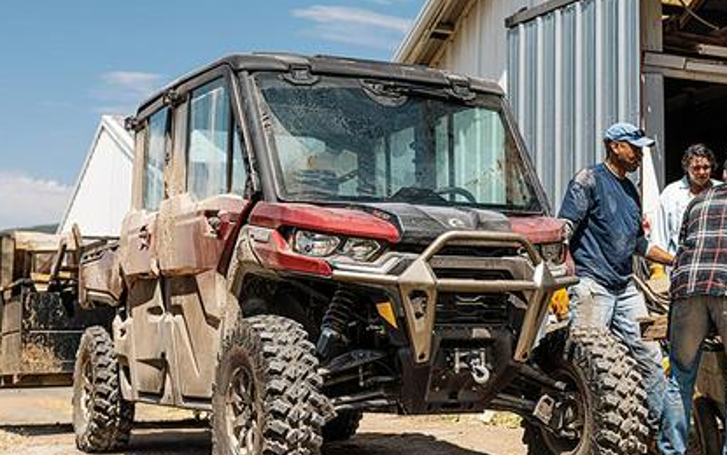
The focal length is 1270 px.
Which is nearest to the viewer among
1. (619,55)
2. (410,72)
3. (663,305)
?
(410,72)

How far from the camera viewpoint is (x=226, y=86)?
745 centimetres

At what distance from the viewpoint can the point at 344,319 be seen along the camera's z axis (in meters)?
6.68

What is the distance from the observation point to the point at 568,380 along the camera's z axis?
23.4 ft

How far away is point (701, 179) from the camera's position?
898cm

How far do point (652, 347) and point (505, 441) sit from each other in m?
1.90

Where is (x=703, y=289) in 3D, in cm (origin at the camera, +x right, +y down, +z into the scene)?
(204, 37, 759)

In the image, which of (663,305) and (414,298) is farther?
(663,305)

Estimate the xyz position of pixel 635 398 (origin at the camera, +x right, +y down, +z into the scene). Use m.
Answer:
(1.46, 0.92, 6.86)

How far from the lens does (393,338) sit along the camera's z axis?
6531 millimetres

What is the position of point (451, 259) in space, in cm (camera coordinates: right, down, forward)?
(44, 16, 647)

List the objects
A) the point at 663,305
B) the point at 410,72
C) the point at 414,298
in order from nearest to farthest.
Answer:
the point at 414,298, the point at 410,72, the point at 663,305

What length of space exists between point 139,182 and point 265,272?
9.24 ft

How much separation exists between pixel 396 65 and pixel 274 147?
1.11 meters

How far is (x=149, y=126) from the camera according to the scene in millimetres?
9038

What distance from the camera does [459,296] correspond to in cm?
657

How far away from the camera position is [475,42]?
567 inches

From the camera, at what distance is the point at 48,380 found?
11758 mm

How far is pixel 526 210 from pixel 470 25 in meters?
7.42

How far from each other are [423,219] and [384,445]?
3.75m

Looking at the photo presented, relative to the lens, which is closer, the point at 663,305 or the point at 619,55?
the point at 663,305

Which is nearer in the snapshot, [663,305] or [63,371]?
[663,305]

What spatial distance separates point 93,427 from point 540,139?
518 centimetres
